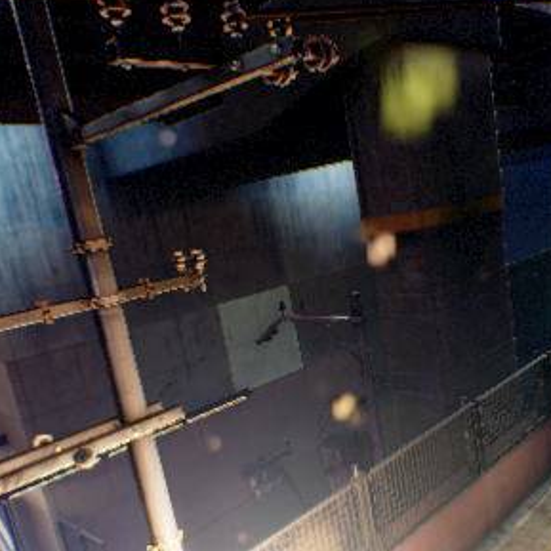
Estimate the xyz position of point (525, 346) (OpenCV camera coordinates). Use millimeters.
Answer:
(16075, 4577, 36960)

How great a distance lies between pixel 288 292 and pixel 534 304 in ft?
76.8

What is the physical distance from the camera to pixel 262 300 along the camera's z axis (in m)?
20.6

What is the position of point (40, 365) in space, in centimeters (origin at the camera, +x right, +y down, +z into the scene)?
(-571, 234, 1603)

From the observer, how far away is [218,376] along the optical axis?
19342 mm

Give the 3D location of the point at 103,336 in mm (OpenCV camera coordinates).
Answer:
(-1173, 459, 4492)

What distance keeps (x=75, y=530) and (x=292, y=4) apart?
13.6 meters

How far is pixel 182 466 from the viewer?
60.2ft

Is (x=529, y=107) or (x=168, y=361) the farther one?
(x=529, y=107)

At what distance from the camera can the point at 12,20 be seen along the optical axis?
1041 centimetres

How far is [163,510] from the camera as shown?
15.2 feet

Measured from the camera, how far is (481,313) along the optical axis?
1203 cm

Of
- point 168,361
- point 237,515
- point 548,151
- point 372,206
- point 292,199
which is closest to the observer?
point 372,206

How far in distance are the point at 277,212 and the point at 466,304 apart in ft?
34.6

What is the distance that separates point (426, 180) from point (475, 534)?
19.9 feet

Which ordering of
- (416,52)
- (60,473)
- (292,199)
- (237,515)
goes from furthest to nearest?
(292,199)
(237,515)
(60,473)
(416,52)

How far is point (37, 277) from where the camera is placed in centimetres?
1613

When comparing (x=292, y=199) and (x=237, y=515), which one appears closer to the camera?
(x=237, y=515)

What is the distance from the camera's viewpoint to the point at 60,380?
641 inches

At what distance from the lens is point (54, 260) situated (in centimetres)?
1643

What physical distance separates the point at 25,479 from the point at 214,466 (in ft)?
52.0

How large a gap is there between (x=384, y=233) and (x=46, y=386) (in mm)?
9720

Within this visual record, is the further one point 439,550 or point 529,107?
point 529,107
